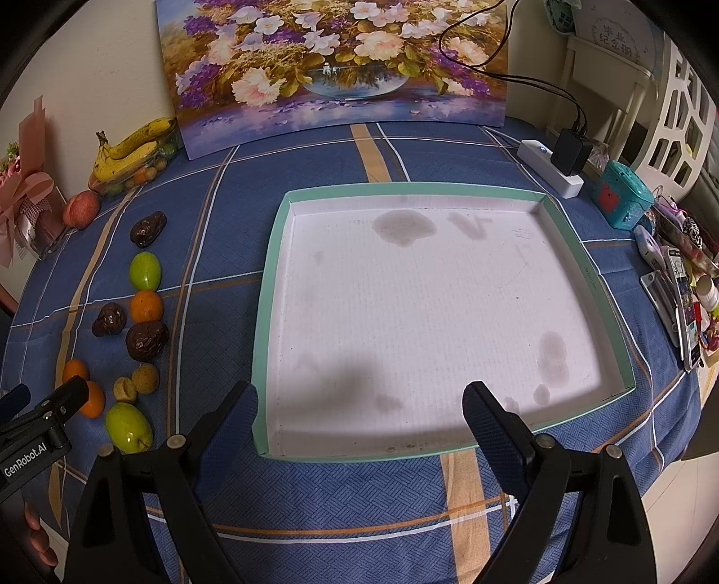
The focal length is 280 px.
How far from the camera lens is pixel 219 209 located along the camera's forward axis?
27.9cm

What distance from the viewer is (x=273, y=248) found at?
0.209 meters

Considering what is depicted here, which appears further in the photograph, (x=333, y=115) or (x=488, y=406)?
(x=333, y=115)

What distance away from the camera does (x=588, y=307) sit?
0.195 m

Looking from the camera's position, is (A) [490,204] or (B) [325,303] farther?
(A) [490,204]

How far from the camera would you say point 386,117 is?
36.9 cm

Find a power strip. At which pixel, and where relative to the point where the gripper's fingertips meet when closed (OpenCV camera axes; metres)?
[551,172], offset (0.275, -0.231, 0.158)

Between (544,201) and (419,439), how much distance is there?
27.9 centimetres

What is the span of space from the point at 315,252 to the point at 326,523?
0.211 meters

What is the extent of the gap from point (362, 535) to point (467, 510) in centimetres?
6.8

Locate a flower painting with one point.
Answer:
(338, 62)

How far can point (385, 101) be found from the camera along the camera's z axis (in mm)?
348

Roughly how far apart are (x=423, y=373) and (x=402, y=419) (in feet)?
0.113

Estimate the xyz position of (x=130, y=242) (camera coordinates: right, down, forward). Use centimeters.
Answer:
(-30.7, -9.0, 27.1)

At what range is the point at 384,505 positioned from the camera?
13.9cm

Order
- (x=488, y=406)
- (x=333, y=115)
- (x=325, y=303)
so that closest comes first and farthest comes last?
(x=488, y=406) < (x=325, y=303) < (x=333, y=115)

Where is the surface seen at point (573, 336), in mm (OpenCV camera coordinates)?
(186, 24, 185)

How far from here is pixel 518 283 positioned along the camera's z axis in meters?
0.213

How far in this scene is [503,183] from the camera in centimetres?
28.6
